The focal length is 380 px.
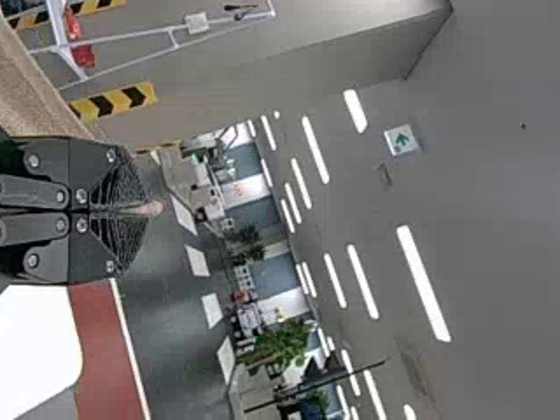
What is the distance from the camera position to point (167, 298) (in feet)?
14.179

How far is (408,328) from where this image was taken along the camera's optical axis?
4960 mm

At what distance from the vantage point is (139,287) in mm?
3482

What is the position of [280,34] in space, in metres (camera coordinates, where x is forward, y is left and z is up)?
(2.249, -0.004, 1.047)

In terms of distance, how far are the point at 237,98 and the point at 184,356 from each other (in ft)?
10.021

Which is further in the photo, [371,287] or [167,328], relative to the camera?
[371,287]

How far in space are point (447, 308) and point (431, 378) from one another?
1529 mm

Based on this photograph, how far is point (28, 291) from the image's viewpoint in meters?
0.456

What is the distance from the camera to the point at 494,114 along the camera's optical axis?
228.8cm

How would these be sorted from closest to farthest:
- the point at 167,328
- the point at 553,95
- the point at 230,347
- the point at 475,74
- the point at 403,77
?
the point at 553,95
the point at 475,74
the point at 403,77
the point at 167,328
the point at 230,347

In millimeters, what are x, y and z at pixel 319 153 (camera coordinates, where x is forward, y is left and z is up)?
(6641, -683, 992)

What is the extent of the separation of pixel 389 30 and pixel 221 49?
1.054 m

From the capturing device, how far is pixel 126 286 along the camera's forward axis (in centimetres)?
320.2

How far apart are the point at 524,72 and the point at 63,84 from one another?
2.495 metres

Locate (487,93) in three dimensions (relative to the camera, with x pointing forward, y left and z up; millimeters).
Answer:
(2286, -1248, 702)

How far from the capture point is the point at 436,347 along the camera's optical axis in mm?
4247

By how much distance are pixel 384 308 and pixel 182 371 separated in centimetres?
315.9

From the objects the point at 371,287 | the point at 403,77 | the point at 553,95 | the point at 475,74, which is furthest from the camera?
the point at 371,287

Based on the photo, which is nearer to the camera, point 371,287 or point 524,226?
point 524,226

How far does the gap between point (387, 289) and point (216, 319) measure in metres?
3.499

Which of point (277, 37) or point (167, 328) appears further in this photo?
point (167, 328)

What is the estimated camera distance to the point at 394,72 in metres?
2.973

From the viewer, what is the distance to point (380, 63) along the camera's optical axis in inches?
108.47
